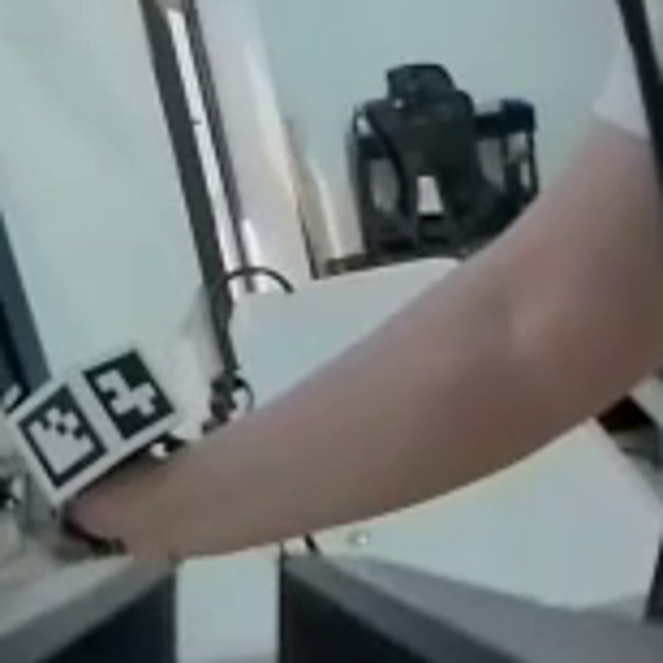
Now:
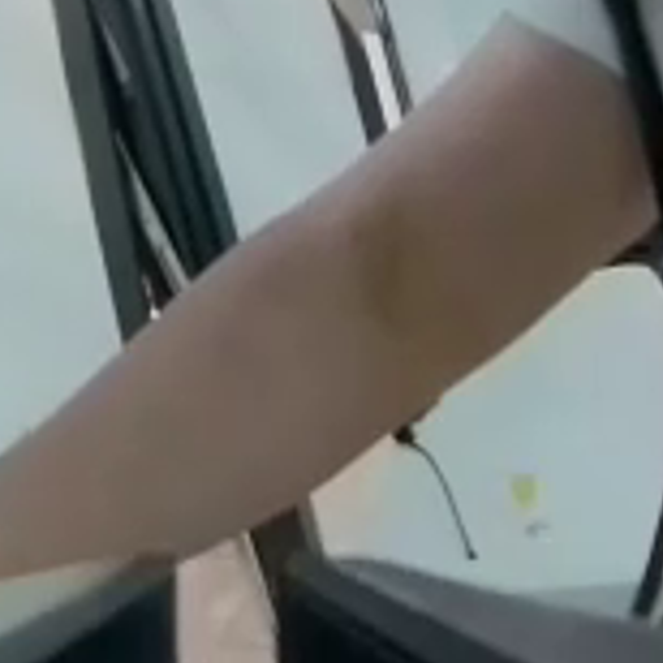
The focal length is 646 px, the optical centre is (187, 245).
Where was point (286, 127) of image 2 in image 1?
[74, 103]
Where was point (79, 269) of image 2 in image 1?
out of view
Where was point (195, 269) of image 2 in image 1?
out of view
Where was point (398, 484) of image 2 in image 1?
hidden
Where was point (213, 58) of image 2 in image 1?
out of view
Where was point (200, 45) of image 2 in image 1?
out of view
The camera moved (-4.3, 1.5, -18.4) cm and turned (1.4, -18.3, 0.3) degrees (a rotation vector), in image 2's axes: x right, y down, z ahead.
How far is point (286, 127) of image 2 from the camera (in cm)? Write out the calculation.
In image 1: (74, 103)
Lens distortion: small
With the camera's turn undone = (74, 103) rotated by (-1.4, 18.3, -0.3) degrees = (281, 120)
Shift in y = 120 − 127 = -7 px, too small to triangulate
Depth ≈ 148.9 cm
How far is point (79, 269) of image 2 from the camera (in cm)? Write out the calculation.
In image 1: out of view, so can't triangulate
Depth ≈ 77.9 cm
